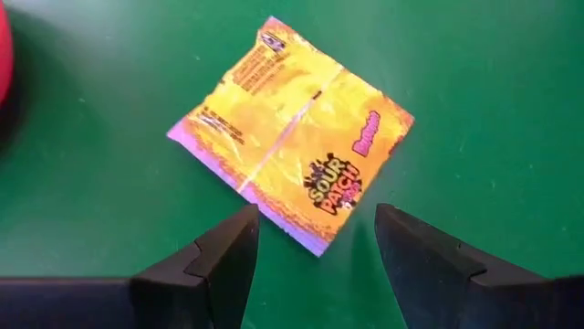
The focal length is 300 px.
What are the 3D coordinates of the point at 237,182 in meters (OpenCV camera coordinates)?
(-0.023, 0.006, 0.123)

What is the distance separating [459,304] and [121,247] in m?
0.127

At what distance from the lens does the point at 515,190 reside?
0.128 m

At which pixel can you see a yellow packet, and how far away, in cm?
(292,131), 12.9 cm

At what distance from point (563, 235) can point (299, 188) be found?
11.2cm

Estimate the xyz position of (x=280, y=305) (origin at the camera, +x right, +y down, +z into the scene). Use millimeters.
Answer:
(-5, 56, 119)

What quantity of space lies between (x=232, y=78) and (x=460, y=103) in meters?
0.108

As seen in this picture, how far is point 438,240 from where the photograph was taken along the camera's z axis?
7.5 cm

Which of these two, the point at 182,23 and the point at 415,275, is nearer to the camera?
the point at 415,275

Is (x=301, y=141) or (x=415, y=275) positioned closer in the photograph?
(x=415, y=275)

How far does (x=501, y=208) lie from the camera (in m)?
0.126

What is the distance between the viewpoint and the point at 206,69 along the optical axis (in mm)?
148

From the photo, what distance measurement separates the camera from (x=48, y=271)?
12.5 centimetres

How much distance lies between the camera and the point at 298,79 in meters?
0.137

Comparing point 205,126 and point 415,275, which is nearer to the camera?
point 415,275

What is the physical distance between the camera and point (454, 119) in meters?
0.138

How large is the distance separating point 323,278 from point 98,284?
0.099m

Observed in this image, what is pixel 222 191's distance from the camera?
13.2 cm
